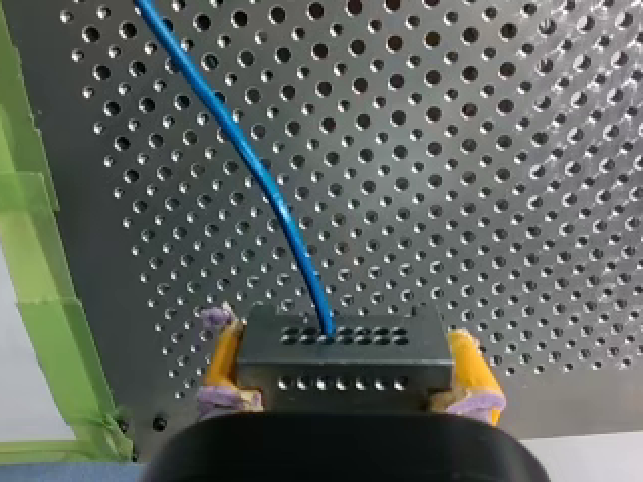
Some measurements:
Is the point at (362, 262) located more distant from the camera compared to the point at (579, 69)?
Yes
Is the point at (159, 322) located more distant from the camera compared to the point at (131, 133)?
Yes
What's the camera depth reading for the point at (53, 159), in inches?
14.3 inches
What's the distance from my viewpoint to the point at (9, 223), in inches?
15.1 inches
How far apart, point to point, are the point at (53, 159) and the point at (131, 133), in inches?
2.0 inches
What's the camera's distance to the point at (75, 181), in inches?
14.6 inches
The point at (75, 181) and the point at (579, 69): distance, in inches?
11.7 inches
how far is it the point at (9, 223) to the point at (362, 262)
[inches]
8.8 inches
